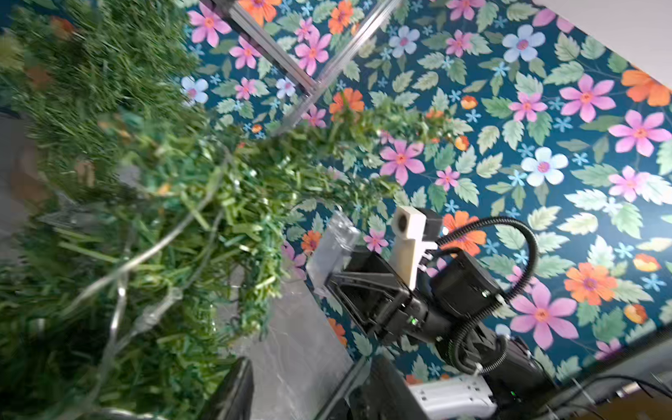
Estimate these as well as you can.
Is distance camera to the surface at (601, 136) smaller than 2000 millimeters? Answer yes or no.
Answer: Yes.
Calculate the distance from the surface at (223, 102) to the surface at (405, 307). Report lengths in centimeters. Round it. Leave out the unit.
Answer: 71
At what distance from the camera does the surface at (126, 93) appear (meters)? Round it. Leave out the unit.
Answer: 0.32
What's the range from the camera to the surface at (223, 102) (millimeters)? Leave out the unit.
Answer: 765
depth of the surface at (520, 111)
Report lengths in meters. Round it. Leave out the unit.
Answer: 0.74
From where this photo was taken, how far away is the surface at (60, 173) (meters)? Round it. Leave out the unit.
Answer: 0.34
